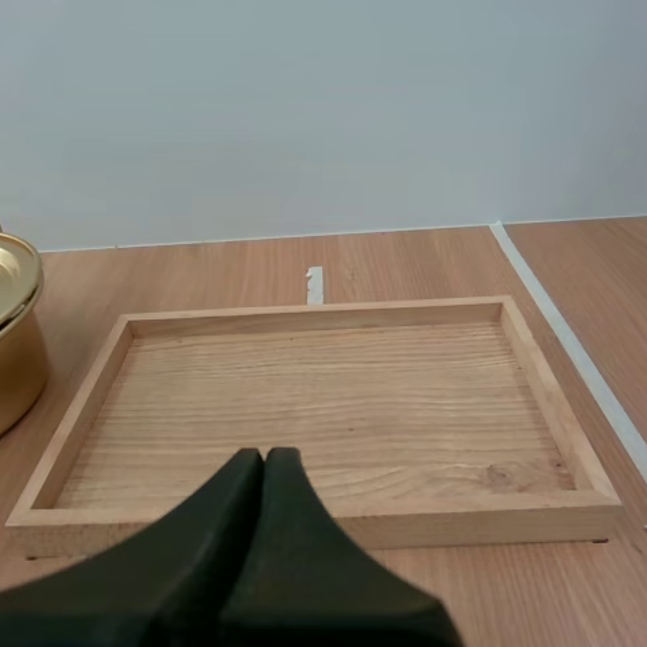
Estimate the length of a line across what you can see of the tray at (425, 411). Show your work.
True size ≈ 26.0 cm
Edge pixels: (52, 437), (575, 417)
Size in the image = sqrt((575 - 52)^2 + (437 - 417)^2) = 523 px
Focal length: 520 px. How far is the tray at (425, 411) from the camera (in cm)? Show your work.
Depth = focal length * true size / size in the image = 520 * 26.0 / 523 = 25.9 cm
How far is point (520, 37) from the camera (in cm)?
38.0
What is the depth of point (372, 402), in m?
0.291
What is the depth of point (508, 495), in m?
0.220
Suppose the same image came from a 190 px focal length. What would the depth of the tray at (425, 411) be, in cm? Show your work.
Depth = focal length * true size / size in the image = 190 * 26.0 / 523 = 9.4 cm
